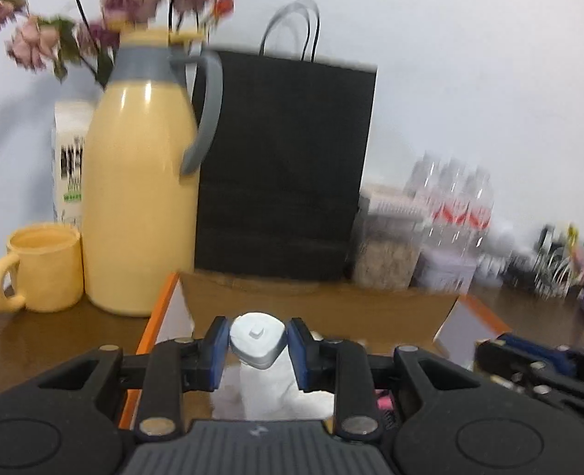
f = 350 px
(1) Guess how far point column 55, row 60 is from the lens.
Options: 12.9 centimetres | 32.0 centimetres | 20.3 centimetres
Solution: 32.0 centimetres
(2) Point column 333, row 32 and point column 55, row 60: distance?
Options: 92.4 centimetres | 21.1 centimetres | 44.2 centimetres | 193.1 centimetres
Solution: 44.2 centimetres
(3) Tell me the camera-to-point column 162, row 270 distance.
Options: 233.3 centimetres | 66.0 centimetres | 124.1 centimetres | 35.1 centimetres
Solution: 35.1 centimetres
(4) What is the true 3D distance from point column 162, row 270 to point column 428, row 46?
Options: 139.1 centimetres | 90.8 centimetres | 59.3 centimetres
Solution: 59.3 centimetres
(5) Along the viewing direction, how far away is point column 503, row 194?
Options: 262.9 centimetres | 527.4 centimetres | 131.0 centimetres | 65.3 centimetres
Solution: 65.3 centimetres
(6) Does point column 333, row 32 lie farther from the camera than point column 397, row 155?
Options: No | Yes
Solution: No
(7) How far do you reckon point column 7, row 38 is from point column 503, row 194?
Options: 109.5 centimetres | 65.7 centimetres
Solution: 109.5 centimetres
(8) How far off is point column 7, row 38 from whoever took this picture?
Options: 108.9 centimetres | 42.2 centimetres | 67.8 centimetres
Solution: 42.2 centimetres
